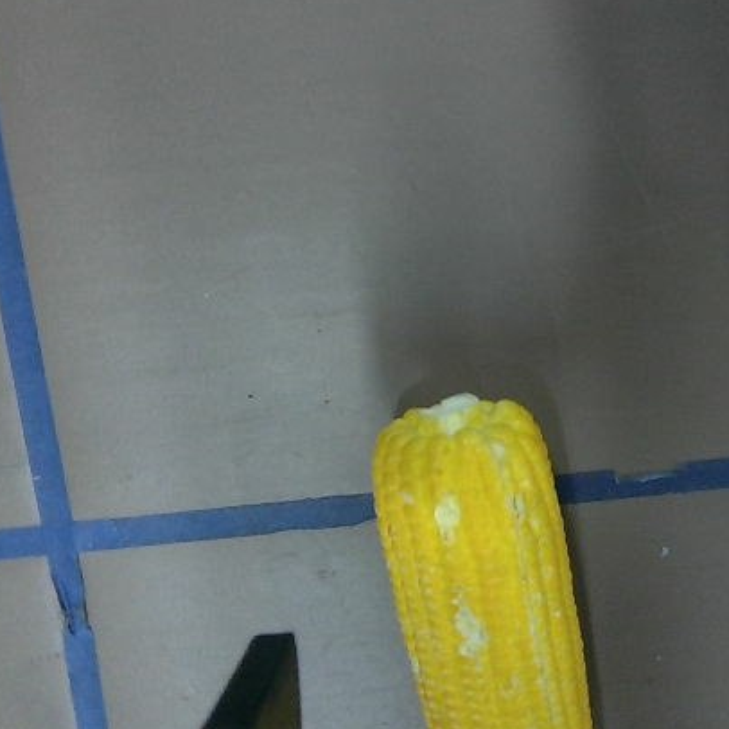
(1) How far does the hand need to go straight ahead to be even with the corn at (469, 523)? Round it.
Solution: 5 cm.
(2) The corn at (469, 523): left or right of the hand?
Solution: Left.
